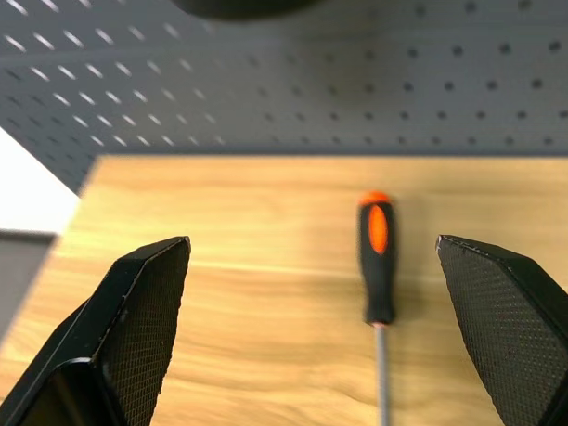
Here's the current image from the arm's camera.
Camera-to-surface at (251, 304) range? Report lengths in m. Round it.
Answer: About 0.24m.
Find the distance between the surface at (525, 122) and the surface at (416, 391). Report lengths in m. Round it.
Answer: About 0.20m.
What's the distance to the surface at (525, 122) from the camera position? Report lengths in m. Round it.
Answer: About 0.25m.
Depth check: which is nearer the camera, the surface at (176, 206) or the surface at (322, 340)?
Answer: The surface at (322, 340).
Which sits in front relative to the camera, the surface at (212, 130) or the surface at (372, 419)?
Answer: The surface at (372, 419).
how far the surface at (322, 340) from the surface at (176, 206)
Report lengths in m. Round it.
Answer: About 0.15m.
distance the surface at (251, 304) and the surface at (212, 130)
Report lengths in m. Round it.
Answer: About 0.16m.
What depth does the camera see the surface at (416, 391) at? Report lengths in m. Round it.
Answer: About 0.20m.
